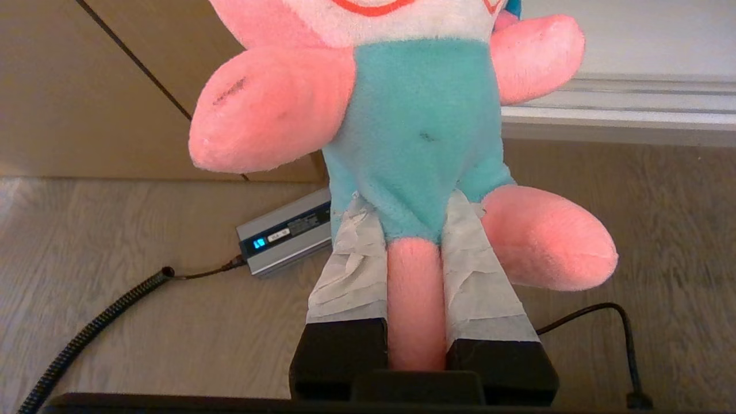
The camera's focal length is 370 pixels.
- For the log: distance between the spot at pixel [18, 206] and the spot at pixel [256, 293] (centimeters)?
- That's roughly 60.4 centimeters.
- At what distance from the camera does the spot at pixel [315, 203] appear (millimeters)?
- Maybe 736 millimeters.
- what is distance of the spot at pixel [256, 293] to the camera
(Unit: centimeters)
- I'd say 73.7 centimeters.
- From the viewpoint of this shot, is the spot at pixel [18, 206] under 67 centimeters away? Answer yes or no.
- No.
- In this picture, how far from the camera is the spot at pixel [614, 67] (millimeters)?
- Around 756 millimeters.
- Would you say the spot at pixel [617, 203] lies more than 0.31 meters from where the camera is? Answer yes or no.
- Yes.
